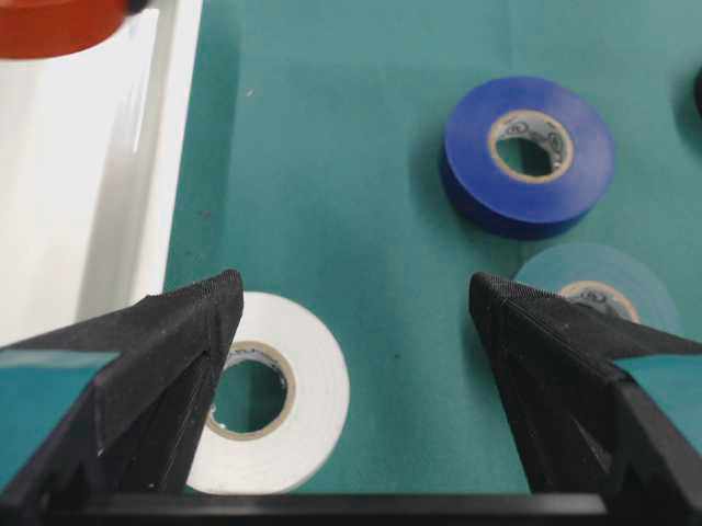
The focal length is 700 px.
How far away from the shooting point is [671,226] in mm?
311

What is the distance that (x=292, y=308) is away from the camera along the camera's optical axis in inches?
10.49

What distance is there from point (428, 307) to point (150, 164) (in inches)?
4.92

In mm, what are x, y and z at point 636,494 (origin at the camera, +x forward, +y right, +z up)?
(87, 37, -30)

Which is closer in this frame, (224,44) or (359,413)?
(359,413)

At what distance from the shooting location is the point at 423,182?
31.3 cm

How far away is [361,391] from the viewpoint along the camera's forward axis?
274 millimetres

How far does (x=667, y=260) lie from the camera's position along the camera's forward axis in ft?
0.999

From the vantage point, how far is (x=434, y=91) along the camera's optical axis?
332mm

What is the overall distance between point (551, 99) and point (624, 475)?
0.252 meters

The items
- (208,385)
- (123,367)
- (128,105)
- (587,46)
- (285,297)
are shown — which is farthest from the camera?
(587,46)

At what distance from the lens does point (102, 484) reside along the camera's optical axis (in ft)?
0.321

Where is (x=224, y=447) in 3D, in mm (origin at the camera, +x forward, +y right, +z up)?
(244, -40, -66)

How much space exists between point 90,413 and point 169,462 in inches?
1.49

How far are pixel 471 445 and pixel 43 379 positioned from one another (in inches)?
8.03

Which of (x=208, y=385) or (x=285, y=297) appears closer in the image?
(x=208, y=385)

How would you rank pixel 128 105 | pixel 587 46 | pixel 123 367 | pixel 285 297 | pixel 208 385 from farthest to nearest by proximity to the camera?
pixel 587 46 → pixel 128 105 → pixel 285 297 → pixel 208 385 → pixel 123 367

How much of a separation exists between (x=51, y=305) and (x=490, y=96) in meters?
0.207

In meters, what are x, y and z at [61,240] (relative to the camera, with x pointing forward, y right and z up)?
(0.289, -0.115, 0.008)

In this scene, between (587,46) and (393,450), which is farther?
(587,46)

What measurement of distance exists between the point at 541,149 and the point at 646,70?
0.252 ft

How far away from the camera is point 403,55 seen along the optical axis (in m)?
0.340

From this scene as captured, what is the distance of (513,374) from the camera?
14.0 centimetres
